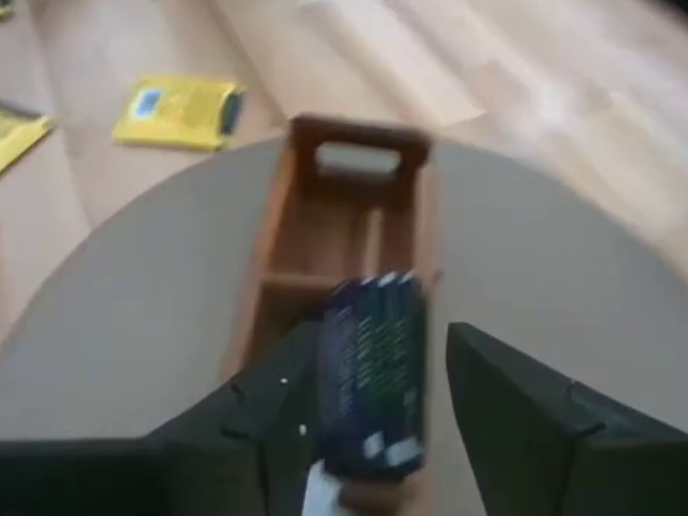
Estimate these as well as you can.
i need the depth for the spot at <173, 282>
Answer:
25.1 centimetres or so.
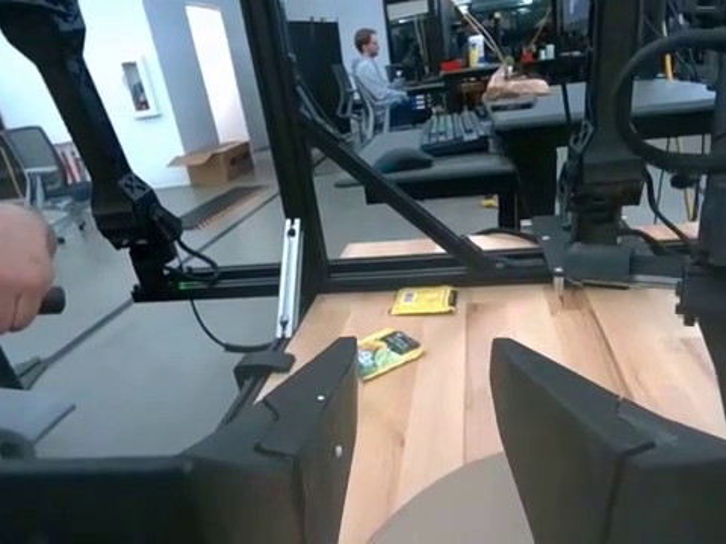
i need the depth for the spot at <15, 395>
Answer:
86.6 centimetres or so.
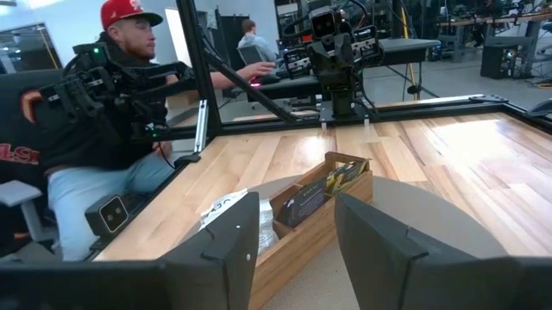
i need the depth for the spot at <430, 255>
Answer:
6.1 centimetres or so.
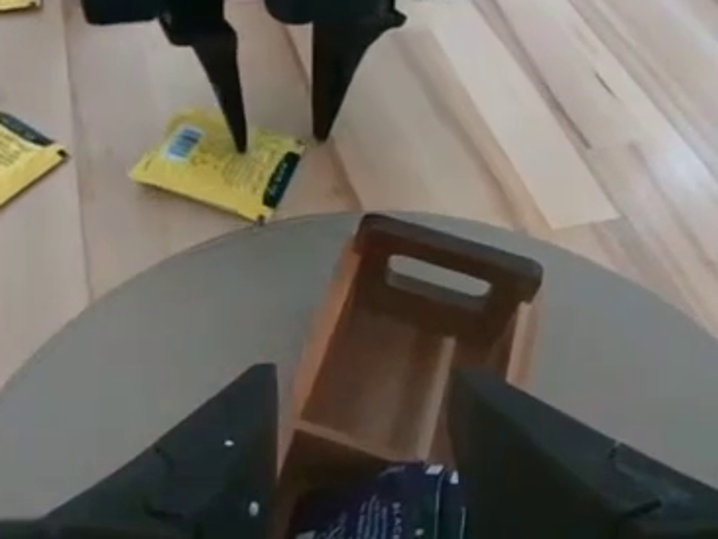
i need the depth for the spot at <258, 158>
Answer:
33.5 centimetres or so.
